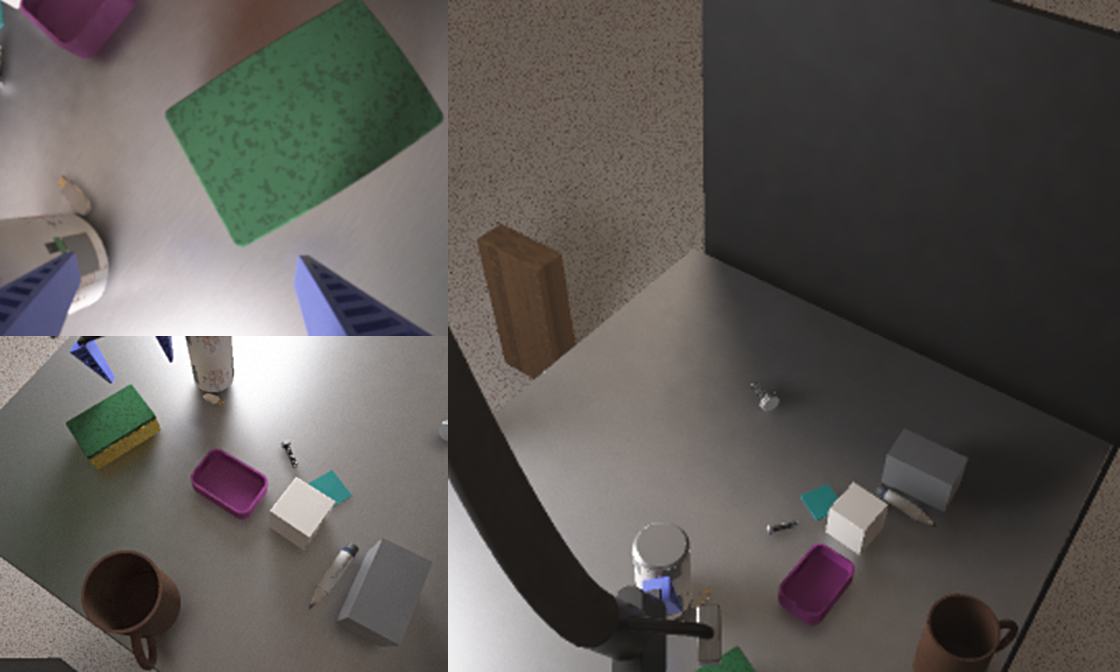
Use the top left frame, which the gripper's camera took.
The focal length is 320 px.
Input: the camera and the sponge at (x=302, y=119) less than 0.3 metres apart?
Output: Yes.
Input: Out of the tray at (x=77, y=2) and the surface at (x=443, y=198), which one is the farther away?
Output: The tray at (x=77, y=2).
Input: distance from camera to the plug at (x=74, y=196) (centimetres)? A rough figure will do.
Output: Approx. 19 centimetres.
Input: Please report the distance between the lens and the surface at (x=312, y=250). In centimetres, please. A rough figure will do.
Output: Approx. 16 centimetres.
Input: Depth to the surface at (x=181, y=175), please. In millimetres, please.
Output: Approx. 181 millimetres.
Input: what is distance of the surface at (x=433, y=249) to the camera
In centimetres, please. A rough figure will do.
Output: Approx. 15 centimetres.
